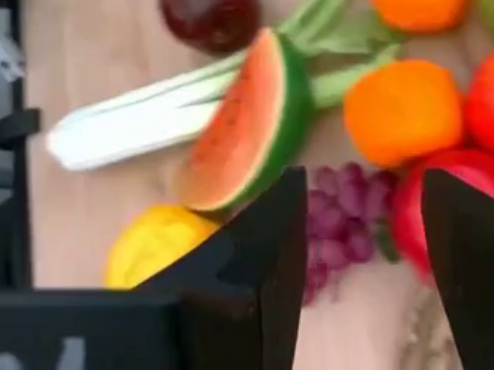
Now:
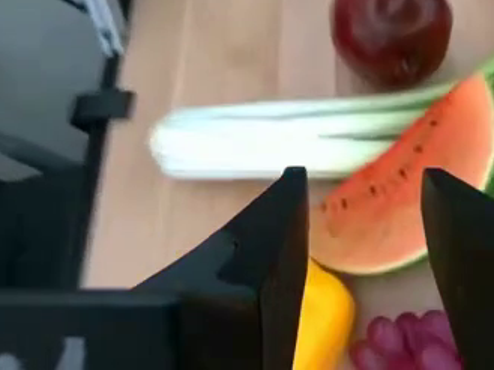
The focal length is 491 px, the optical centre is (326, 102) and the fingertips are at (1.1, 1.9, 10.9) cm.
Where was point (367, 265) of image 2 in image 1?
[216, 200]
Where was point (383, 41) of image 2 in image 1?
[198, 19]
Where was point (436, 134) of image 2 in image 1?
[248, 86]
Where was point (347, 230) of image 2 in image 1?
[202, 178]
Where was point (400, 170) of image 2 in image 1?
[229, 121]
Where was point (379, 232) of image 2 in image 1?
[221, 173]
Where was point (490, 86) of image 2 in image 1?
[277, 37]
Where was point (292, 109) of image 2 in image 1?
[149, 91]
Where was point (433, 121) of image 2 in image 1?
[245, 75]
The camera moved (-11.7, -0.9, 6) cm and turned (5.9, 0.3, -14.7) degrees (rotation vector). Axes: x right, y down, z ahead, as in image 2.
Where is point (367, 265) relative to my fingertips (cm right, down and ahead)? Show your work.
In image 1: (216, 200)
Lens distortion: small
With the camera's turn undone = (216, 200) rotated by (-5.9, -0.3, 14.7) degrees = (182, 221)
Parallax in x = 182 - 367 = -185 px
Pixels from centre = 182 - 326 = -144 px
Depth = (focal length × move right - pixels from centre × move ahead) / parallax = (491 × (-11.7) - (-144) × 6) / (-185) = (-5744.7 - (-864)) / (-185) = -4880.7 / (-185) = 26.4 cm
Right of the camera = (x - centre x) × depth / focal length = (367 - 326) × 26.4 / 491 = 2.2 cm
Down from the camera = (y - centre y) × depth / focal length = (265 - 102) × 26.4 / 491 = 8.8 cm
Offset = (right, down, depth) - fingertips = (2.2, 8.8, 26.4) - (1.1, 1.9, 10.9) = (1.1, 6.9, 15.5) cm
Between the fingers? no
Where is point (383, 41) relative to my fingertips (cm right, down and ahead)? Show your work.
In image 1: (198, 19)
Lens distortion: small
With the camera's turn undone = (198, 19) rotated by (-5.9, -0.3, 14.7) degrees = (216, 40)
Parallax in x = 216 - 383 = -167 px
Pixels from centre = 216 - 326 = -110 px
Depth = (focal length × move right - pixels from centre × move ahead) / parallax = (491 × (-11.7) - (-110) × 6) / (-167) = (-5744.7 - (-660)) / (-167) = -5084.7 / (-167) = 30.4 cm
Right of the camera = (x - centre x) × depth / focal length = (383 - 326) × 30.4 / 491 = 3.5 cm
Down from the camera = (y - centre y) × depth / focal length = (41 - 102) × 30.4 / 491 = -3.8 cm
Offset = (right, down, depth) - fingertips = (3.5, -3.8, 30.4) - (1.1, 1.9, 10.9) = (2.4, -5.7, 19.5) cm
Between the fingers? no
